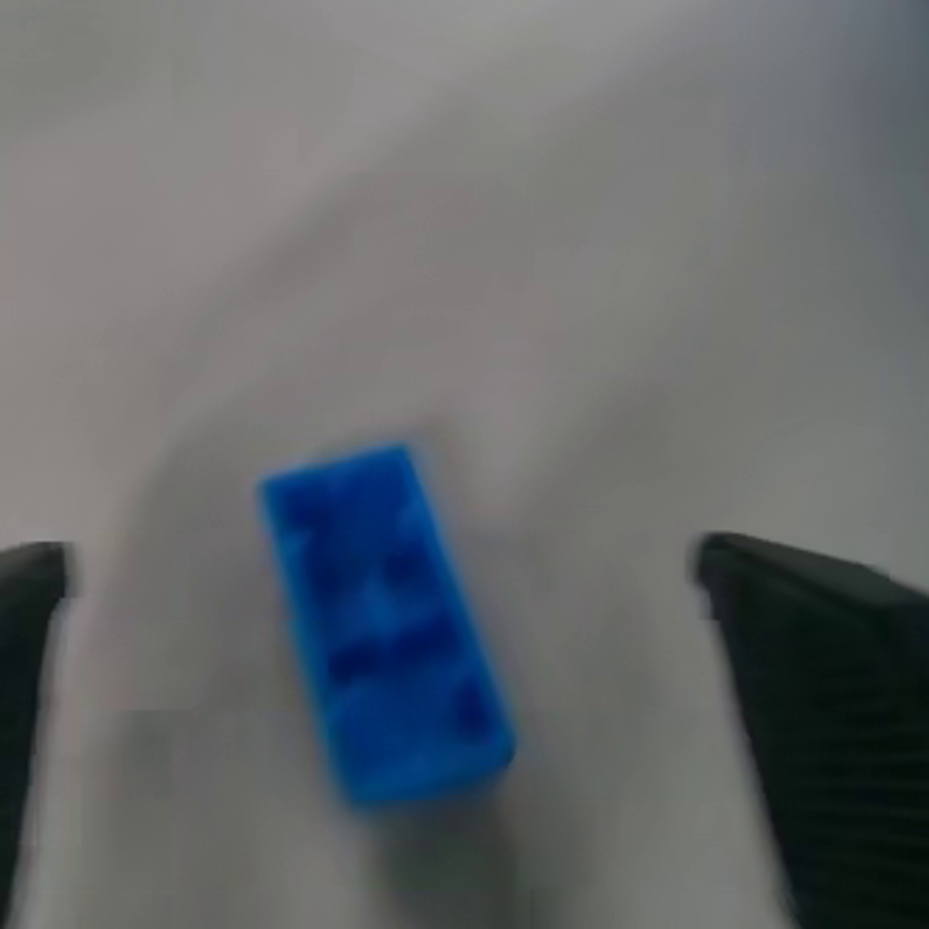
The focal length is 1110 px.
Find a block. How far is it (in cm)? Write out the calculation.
Position in the image: (391, 624)
Endpoints: (299, 654), (468, 603)
Span in pixels = √((468 − 299)² + (654 − 603)²) = 177 px
True span ≈ 1.6 cm
Distance = focal length × true span / span in pixels = 1110 × 1.6 / 177 = 10.0 cm
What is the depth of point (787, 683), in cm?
8.2
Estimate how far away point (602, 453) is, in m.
0.120
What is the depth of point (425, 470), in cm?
11.6
